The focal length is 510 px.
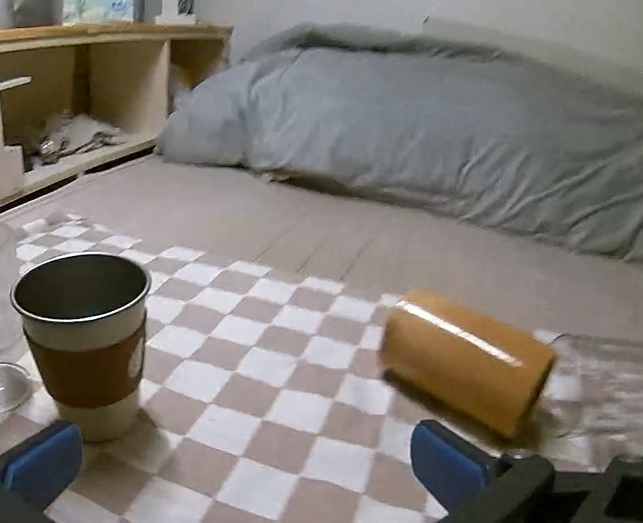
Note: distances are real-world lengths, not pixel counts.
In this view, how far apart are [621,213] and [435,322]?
813 millimetres

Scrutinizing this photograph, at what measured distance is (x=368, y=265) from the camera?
76.8 cm

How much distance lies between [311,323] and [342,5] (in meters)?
1.143

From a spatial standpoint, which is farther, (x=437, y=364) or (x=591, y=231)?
(x=591, y=231)

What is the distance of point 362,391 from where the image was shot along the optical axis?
36.5cm

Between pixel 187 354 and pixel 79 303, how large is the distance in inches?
4.35

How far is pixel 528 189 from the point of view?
0.963 meters

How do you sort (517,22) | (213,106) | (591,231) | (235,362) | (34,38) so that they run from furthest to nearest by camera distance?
(517,22) → (213,106) → (591,231) → (34,38) → (235,362)

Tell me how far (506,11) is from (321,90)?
59.2 cm

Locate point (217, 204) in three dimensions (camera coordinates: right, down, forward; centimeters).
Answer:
(-18.6, -10.3, 90.4)

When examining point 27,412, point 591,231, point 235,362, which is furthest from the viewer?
point 591,231

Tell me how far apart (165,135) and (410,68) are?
0.585 m

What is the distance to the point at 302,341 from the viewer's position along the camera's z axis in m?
0.416

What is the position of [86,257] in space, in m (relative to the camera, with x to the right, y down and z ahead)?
(-0.146, -0.004, 0.296)

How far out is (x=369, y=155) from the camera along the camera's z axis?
1011 millimetres

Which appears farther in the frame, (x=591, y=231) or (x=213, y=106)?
(x=213, y=106)

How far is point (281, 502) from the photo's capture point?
266mm

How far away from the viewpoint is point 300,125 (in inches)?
40.63

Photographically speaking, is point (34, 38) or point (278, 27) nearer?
point (34, 38)

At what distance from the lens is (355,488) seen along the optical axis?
281 millimetres

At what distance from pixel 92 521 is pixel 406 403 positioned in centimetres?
22.8

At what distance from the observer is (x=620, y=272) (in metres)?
0.854

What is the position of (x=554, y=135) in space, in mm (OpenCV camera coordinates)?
(505, -273, 998)
